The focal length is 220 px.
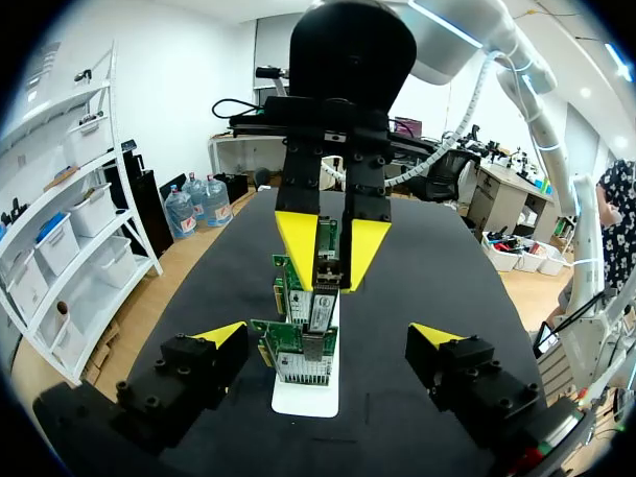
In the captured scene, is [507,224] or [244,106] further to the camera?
[244,106]

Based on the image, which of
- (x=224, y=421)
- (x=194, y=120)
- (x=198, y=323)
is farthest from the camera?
(x=194, y=120)

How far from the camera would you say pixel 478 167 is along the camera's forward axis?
63.88 inches

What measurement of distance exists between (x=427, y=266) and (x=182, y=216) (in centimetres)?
194.5

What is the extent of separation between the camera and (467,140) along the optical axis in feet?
5.353

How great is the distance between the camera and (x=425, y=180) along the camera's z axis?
167.0 centimetres

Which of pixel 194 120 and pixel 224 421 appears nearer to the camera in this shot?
pixel 224 421

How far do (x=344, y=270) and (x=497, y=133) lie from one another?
3478mm

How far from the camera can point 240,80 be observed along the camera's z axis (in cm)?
252.8

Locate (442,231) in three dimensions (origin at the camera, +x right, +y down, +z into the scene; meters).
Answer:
(0.340, -0.022, 0.536)

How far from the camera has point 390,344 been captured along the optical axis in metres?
0.281

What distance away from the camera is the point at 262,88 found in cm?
273.1

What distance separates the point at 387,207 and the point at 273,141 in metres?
3.231

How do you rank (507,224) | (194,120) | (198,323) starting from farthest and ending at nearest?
(194,120) > (507,224) > (198,323)

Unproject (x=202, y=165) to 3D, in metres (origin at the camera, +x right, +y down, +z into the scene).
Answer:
(-1.462, -0.926, 2.388)

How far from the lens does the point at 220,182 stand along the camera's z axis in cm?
184.1

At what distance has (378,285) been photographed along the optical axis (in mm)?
381

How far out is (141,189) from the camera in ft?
4.180

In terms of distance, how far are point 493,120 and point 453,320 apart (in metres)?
3.275

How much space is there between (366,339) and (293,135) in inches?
11.10

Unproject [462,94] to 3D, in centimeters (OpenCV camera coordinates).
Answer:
(189.8, -197.0, 199.7)

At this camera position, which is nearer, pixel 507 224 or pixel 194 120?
pixel 507 224

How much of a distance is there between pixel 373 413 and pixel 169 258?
6.183 ft
